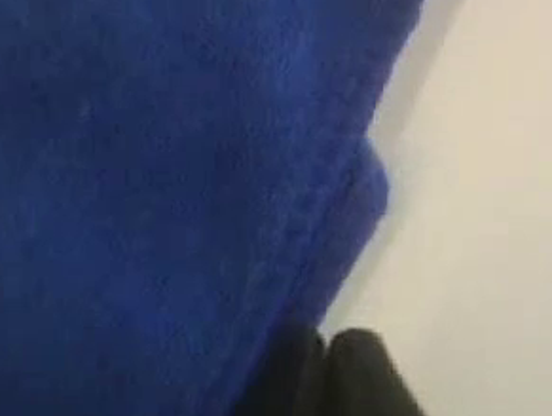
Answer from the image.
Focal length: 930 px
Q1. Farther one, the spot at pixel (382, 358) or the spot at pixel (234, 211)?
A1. spot at pixel (234, 211)

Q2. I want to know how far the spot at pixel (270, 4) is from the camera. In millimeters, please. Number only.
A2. 153

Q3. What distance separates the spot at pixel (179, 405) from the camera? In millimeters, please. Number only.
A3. 151

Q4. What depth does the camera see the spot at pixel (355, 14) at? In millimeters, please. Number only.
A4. 154

